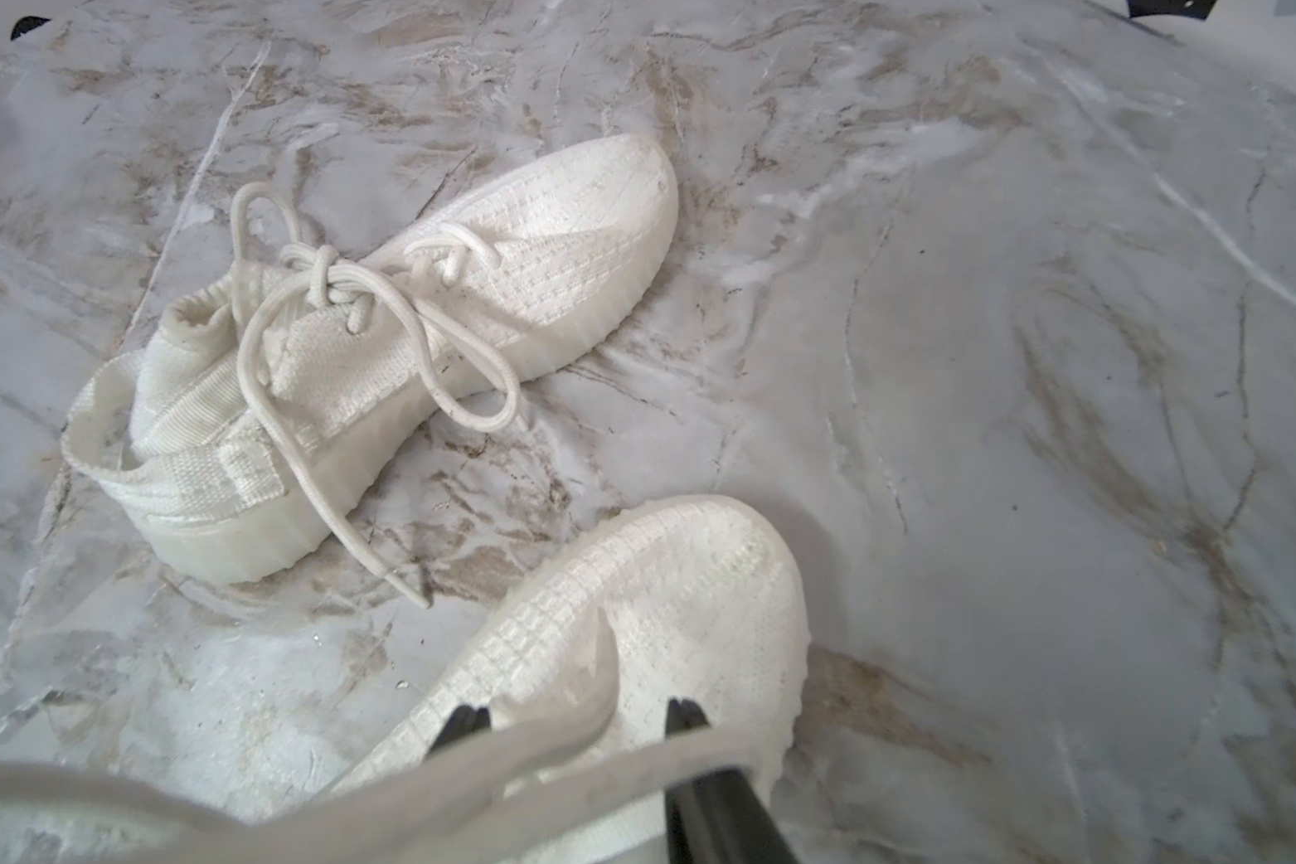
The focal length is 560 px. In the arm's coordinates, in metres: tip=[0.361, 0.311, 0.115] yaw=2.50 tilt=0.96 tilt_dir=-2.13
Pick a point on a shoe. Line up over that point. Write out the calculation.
Shoe: pixel (239, 428)
Spot straight below the gripper: (606, 732)
Offset right in the picture ≈ -0.108 m
Offset up in the picture ≈ 0.074 m
Picture right, in the arm's axes = (cos(yaw), sin(yaw)) = (cos(2.50), sin(2.50)) = (-0.801, 0.598)
Picture up, in the arm's axes = (-sin(yaw), cos(yaw)) = (-0.598, -0.801)
Move = offset right * picture right + offset up * picture up = -0.108 * (-0.801, 0.598) + 0.074 * (-0.598, -0.801) = (0.042, -0.124) m
New position = tip + move = (0.361, 0.311) + (0.042, -0.124) = (0.403, 0.187) m
Length of the move = sqrt(0.042^2 + (-0.124)^2) = 0.131 m
Already lined up (within 0.02 m)? 0.131 >= 0.02, so no
